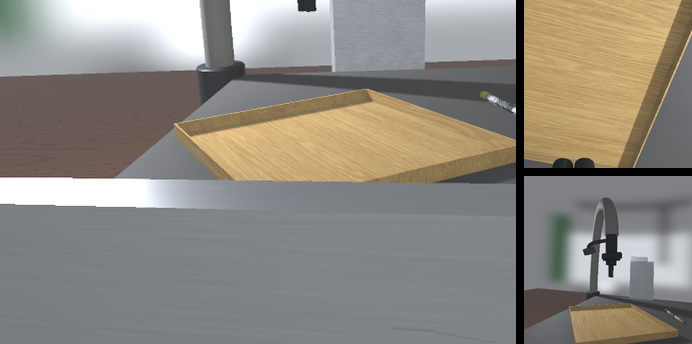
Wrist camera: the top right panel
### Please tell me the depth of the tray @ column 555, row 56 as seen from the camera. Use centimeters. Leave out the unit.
22.2

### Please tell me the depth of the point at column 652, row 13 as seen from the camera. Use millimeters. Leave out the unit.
216

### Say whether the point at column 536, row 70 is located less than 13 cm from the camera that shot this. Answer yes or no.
no

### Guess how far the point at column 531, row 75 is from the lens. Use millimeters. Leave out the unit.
227

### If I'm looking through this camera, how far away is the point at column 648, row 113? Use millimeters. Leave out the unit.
266

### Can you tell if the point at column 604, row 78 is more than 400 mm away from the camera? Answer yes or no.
no

